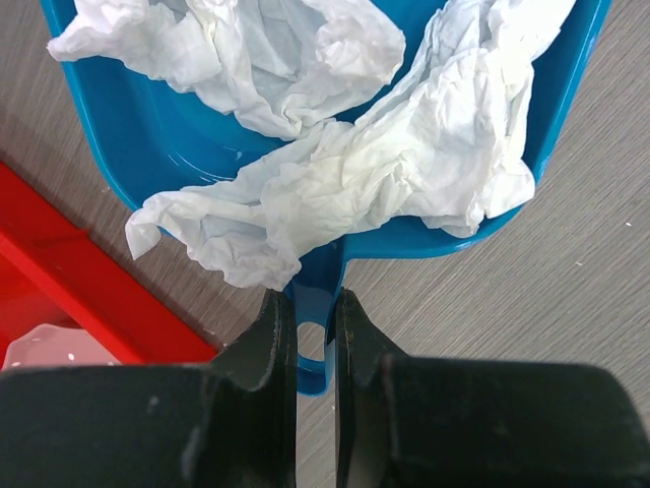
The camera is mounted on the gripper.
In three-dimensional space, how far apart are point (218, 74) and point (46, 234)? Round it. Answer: 28 centimetres
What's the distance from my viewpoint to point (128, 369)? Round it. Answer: 3 centimetres
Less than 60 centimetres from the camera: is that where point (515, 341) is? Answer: yep
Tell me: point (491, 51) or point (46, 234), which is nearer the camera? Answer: point (491, 51)
